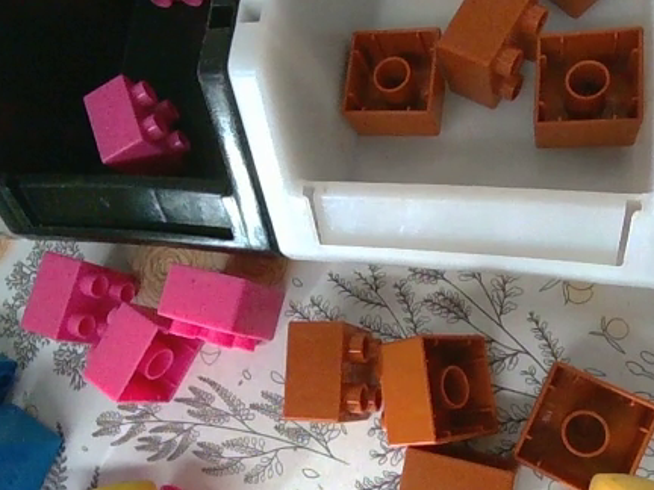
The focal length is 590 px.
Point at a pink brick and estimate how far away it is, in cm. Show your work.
Pixel: (76, 295)
Opposite edges: (68, 339), (92, 265)
Apparent size = √((92 - 68)² + (339 - 265)²) = 78 px
True size ≈ 2.9 cm
Depth = focal length · true size / apparent size = 590 · 2.9 / 78 = 21.9 cm
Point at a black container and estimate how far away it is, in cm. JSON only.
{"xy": [38, 18], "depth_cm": 22.7}
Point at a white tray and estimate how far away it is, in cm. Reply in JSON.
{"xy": [473, 197], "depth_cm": 16.8}
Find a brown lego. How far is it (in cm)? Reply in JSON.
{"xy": [492, 34], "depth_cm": 18.6}
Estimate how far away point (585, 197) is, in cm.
15.8
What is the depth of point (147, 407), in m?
0.239
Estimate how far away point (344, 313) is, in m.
0.221
